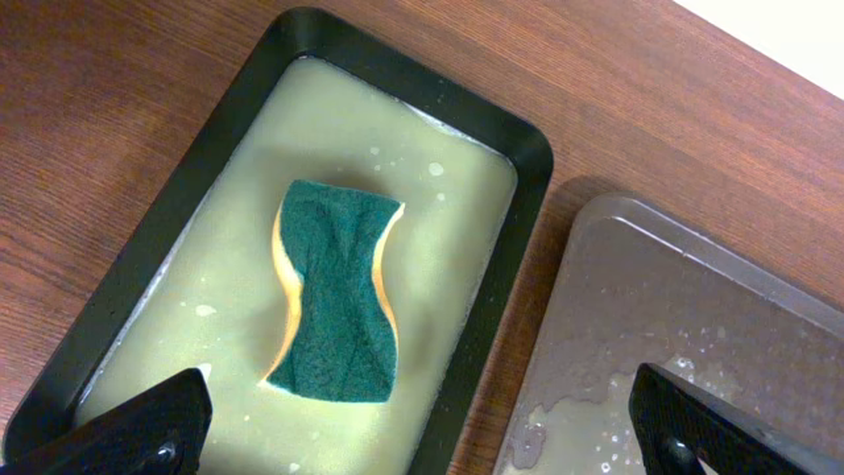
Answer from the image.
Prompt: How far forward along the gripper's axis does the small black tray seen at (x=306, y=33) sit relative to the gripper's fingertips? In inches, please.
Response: 9.0 in.

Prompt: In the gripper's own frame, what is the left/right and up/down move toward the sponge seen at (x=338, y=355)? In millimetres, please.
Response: 43 mm left and 77 mm down.

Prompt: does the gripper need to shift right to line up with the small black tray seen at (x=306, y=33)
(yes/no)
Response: No.

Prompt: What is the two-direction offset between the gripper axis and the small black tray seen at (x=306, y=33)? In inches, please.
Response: 2.9 in left and 2.8 in up.

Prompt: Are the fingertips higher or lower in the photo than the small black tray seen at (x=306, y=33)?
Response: Lower.

